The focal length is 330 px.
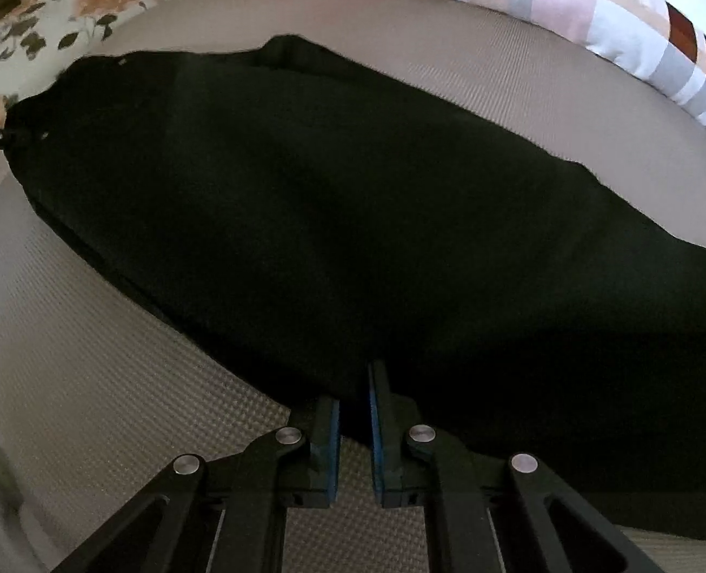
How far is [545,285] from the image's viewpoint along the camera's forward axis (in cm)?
13.1

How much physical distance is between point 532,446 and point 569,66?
375 mm

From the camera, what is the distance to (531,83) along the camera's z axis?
230 mm

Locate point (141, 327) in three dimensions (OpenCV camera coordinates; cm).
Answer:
(-11.2, 2.2, 15.1)

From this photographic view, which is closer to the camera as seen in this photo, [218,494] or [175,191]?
[218,494]

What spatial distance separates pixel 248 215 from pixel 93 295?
0.119m

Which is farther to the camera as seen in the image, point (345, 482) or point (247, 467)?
point (345, 482)

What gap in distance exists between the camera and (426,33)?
0.869 feet

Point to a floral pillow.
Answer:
(58, 21)

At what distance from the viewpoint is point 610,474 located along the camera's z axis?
0.349 ft

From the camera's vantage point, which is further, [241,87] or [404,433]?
[241,87]

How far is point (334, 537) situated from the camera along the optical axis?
113 mm

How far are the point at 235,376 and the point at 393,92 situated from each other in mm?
201

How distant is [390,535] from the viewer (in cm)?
11.3

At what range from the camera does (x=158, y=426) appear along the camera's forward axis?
0.132 meters

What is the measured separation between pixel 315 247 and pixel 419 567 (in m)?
0.150

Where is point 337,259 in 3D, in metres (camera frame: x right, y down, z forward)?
(-0.006, -0.011, 0.137)

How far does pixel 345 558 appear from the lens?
10.9cm
